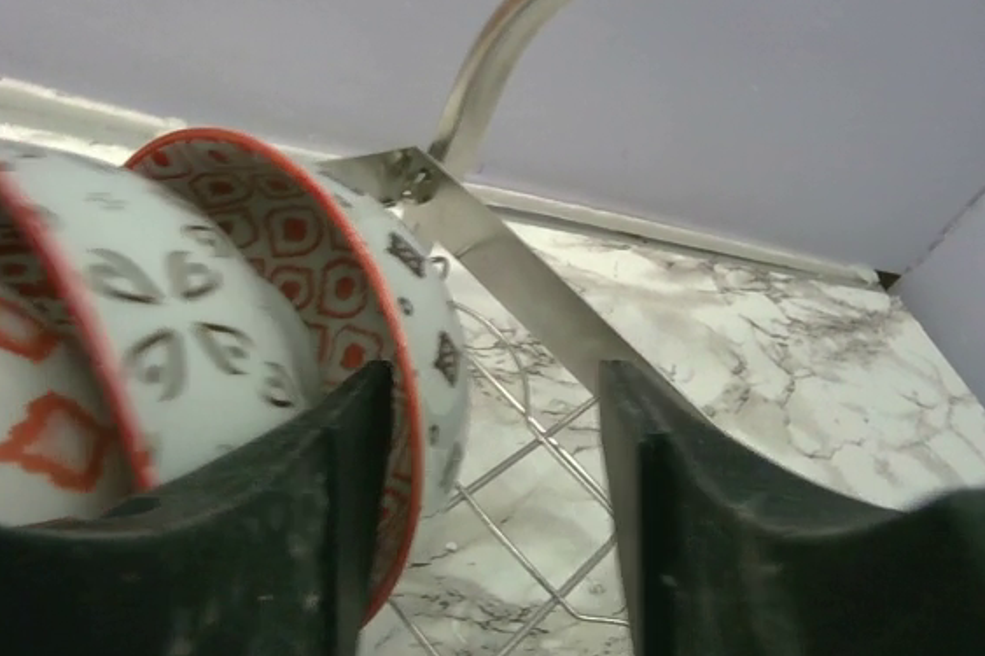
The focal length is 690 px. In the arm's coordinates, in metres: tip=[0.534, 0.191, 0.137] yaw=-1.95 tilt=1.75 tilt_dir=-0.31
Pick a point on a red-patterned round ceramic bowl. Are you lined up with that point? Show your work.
Red-patterned round ceramic bowl: pixel (401, 317)
Spot straight below the gripper: (370, 612)
Offset right in the picture ~ -0.024 m (measured parallel to the ground, though from here the point appears right of the landing spot)
Offset up in the picture ~ -0.005 m (measured parallel to the ground, though from here the point appears above the landing spot)
Picture right, in the arm's axes = (cos(yaw), sin(yaw)) = (cos(-1.95), sin(-1.95)) = (-0.370, -0.929)
Picture up, in the arm's axes = (-sin(yaw), cos(yaw)) = (0.929, -0.370)
Move = offset right * picture right + offset up * picture up = -0.024 * (-0.370, -0.929) + (-0.005) * (0.929, -0.370) = (0.004, 0.024) m
New position = tip + move = (0.534, 0.191) + (0.004, 0.024) = (0.538, 0.215) m
Distance to move = sqrt(0.004**2 + 0.024**2) = 0.024 m
Lined up (within 0.02 m)? 0.024 >= 0.02, so no
